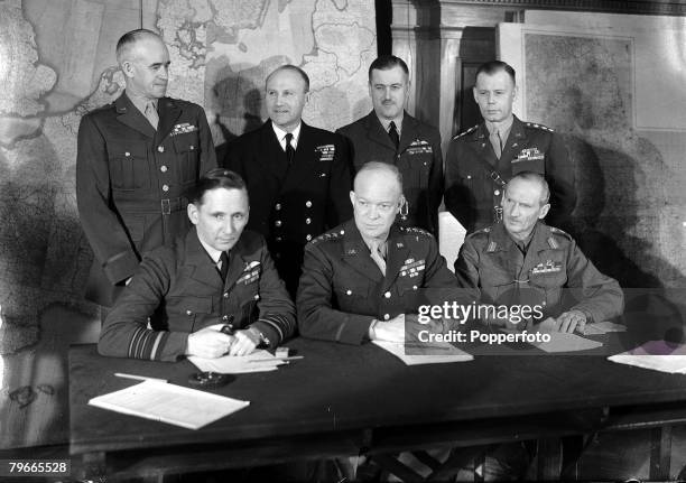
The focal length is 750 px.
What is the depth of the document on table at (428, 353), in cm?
255.9
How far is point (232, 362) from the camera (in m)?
2.398
